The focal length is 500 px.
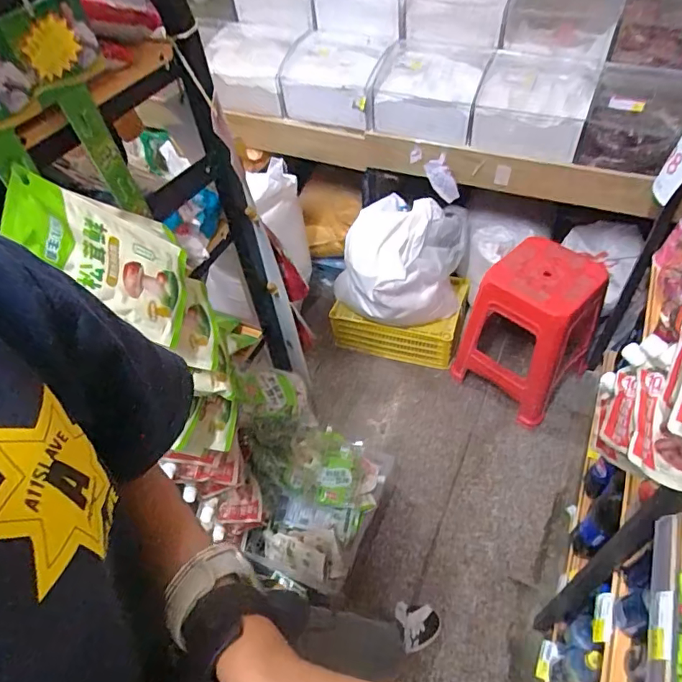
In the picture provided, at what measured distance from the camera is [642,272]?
1.354 meters

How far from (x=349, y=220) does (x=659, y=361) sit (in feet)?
4.385

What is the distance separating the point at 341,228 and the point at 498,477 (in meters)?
0.984

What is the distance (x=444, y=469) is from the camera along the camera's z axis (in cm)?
142.7

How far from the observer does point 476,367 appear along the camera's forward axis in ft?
4.925

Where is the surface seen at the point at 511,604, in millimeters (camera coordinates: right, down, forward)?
(429, 664, 1189)

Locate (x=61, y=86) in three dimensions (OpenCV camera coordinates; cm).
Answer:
(-28.2, -25.6, 53.6)

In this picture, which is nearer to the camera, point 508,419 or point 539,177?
point 539,177

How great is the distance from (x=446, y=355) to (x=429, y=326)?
0.376 feet

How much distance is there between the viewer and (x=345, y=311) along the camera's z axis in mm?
1649

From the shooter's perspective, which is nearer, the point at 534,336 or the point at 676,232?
the point at 676,232

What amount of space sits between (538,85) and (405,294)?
0.628 m

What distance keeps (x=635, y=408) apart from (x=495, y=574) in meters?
0.868

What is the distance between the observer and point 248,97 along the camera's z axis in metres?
1.604

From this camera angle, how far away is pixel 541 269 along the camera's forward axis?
1290 mm

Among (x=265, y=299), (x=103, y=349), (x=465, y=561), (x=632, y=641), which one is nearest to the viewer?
(x=103, y=349)

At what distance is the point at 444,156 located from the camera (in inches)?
54.43

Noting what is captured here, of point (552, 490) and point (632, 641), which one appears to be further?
point (552, 490)

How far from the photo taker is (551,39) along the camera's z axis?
1.308 m

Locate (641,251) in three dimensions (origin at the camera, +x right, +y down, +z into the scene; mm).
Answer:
(849, -250, 1371)

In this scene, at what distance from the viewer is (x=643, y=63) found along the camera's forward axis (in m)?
1.211

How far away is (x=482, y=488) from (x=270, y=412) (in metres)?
0.744

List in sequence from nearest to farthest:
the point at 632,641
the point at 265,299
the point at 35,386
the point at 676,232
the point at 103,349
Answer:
the point at 35,386
the point at 103,349
the point at 632,641
the point at 265,299
the point at 676,232
